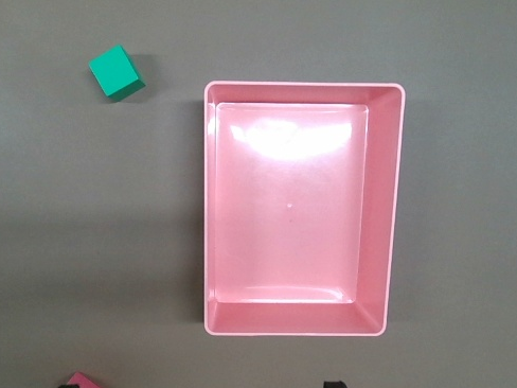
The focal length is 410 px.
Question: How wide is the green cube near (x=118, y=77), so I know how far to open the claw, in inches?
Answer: 2.0 inches.

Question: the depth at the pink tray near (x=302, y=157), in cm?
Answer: 59.5 centimeters.

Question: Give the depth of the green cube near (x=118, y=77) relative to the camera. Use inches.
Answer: 21.0 inches.

